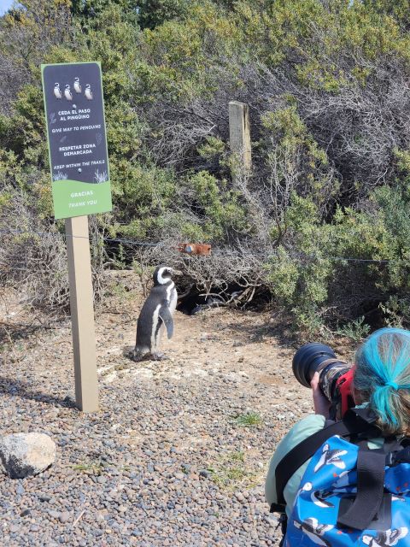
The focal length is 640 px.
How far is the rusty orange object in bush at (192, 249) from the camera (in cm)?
519.5
